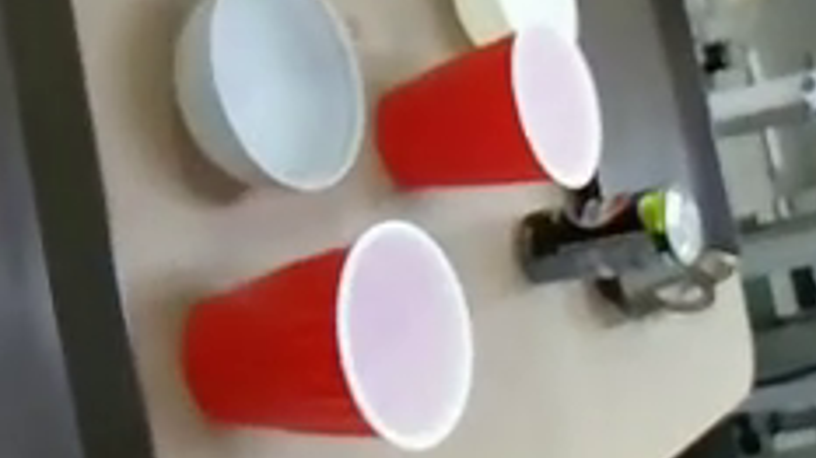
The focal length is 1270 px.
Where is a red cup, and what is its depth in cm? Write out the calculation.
Position in the image: (285, 372)
Opposite edges: (210, 419), (467, 308)
Size in pixels = √((467 - 210)² + (419 - 308)²) = 280 px
Real size ≈ 12.9 cm
Distance = focal length × real size / size in pixels = 1270 × 12.9 / 280 = 58.5 cm
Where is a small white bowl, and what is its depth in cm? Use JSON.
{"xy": [267, 64], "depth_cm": 64.9}
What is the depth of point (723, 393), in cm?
111.8
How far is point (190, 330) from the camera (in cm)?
58.6
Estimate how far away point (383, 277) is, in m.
0.57
